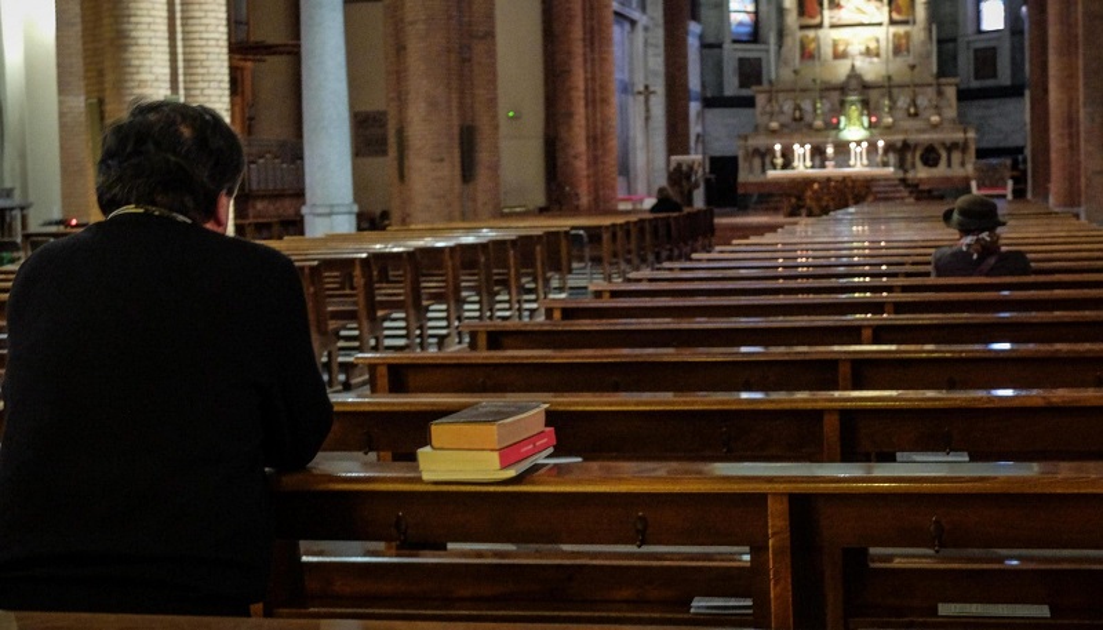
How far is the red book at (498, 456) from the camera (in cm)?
284.2
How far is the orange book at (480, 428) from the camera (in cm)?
281.6
